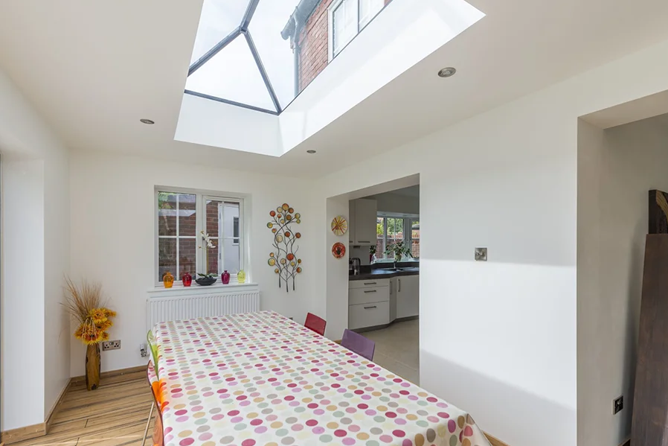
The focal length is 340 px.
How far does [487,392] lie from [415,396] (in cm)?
121

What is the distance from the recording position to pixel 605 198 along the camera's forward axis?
2.01 metres

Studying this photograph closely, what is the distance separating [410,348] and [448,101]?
127 inches

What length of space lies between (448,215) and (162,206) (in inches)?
125

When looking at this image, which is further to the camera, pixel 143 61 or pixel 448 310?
pixel 448 310

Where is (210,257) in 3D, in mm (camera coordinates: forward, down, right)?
(4149, 433, -1530)

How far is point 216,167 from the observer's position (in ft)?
13.0

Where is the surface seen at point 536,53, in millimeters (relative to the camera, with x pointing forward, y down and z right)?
(1619, -817, 982)

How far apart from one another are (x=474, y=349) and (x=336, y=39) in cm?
250

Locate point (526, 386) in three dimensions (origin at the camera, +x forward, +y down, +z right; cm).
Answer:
(200, 99, 116)

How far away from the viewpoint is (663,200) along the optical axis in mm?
2478

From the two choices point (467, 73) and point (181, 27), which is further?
point (467, 73)

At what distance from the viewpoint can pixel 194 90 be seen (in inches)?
118

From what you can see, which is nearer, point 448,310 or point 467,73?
point 467,73

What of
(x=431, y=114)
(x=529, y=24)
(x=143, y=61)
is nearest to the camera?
(x=529, y=24)

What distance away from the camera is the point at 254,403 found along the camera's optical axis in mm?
1285

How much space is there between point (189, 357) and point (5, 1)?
1.73 m

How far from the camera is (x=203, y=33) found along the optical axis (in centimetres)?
246

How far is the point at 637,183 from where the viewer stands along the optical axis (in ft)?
7.58

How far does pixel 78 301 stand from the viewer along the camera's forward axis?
312cm

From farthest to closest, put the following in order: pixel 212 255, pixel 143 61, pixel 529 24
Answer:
1. pixel 212 255
2. pixel 143 61
3. pixel 529 24

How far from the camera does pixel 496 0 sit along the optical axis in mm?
1288

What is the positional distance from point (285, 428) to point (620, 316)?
2.24m
